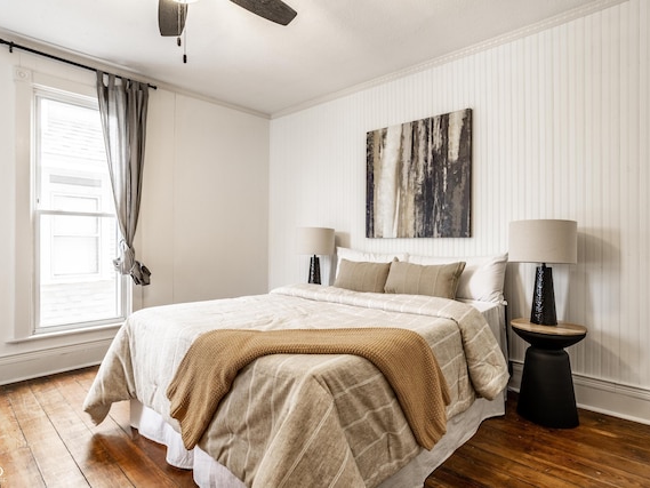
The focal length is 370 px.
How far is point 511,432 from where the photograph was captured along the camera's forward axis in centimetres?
216

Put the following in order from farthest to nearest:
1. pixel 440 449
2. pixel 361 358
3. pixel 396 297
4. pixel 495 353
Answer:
pixel 396 297 → pixel 495 353 → pixel 440 449 → pixel 361 358

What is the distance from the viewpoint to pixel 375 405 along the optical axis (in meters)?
1.38

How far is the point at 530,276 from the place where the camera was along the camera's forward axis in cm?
273

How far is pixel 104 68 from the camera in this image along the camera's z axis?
3.50 m

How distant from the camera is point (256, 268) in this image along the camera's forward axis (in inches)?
187

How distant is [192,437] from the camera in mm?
1521

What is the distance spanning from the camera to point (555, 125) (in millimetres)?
2631

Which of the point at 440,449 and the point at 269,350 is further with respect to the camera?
the point at 440,449

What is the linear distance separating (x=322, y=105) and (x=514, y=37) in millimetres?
2076

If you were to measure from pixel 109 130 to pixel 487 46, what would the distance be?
11.0ft

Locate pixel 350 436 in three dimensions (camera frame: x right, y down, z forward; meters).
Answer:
(0.09, 0.67, 1.30)

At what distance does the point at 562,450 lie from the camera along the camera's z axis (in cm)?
196

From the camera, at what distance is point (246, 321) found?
2051mm

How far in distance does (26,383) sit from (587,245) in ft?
14.2

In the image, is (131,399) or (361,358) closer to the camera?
(361,358)

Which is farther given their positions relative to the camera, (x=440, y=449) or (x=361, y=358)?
(x=440, y=449)

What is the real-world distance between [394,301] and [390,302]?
3 centimetres

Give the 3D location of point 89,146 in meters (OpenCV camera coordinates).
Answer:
(-2.16, -0.89, 3.49)

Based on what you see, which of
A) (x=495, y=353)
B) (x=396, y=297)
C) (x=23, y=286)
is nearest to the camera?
(x=495, y=353)

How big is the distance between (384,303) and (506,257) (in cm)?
104

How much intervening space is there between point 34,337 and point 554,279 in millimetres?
4114

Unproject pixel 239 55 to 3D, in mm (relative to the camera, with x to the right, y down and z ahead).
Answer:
(-747, -1652, 3279)
